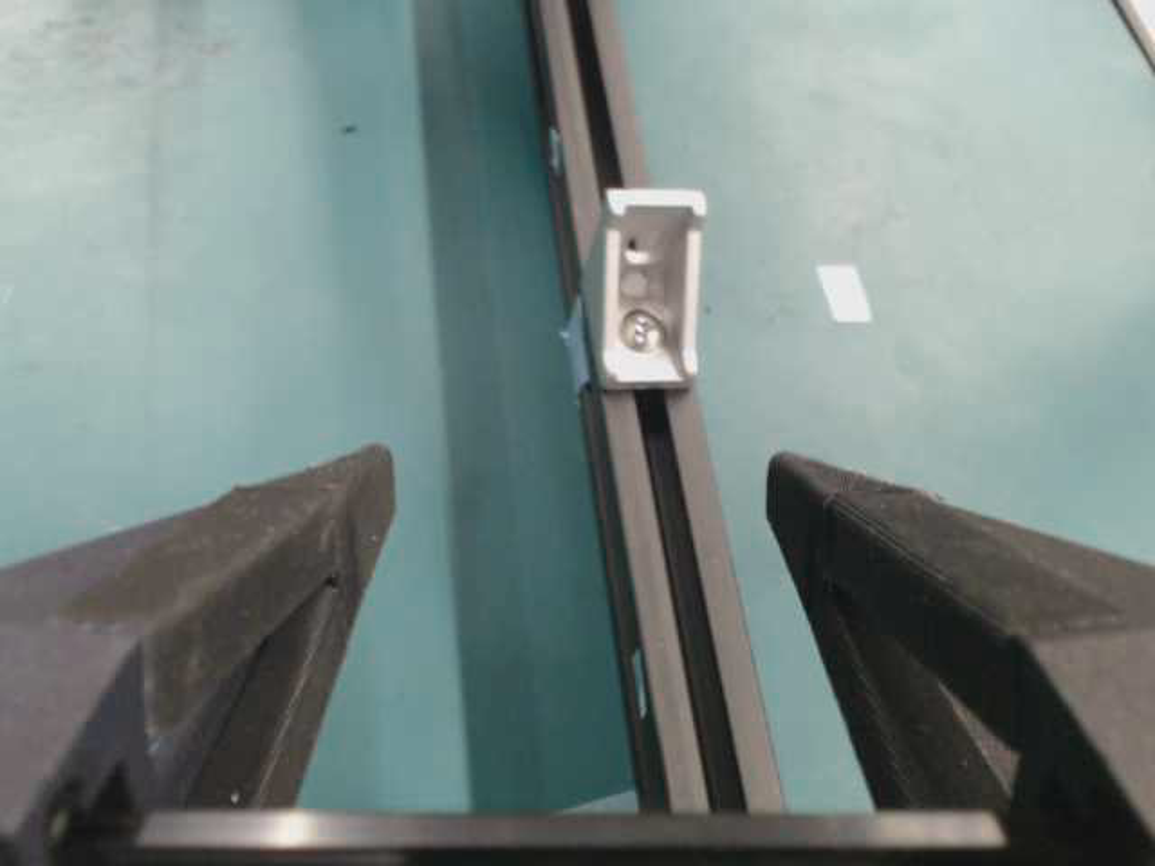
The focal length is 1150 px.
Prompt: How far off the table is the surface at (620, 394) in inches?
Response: 1.4 inches

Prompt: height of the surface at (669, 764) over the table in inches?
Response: 1.5 inches

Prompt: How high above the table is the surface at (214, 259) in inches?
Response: 0.0 inches

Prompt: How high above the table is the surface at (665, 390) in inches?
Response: 1.4 inches

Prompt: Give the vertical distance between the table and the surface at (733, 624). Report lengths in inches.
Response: 1.5 inches

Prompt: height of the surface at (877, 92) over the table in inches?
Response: 0.0 inches

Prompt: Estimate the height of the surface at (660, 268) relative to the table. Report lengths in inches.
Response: 1.8 inches

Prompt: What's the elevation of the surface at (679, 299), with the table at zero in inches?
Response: 1.8 inches

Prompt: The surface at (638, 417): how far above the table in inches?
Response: 1.3 inches

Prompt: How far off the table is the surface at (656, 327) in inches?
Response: 1.6 inches

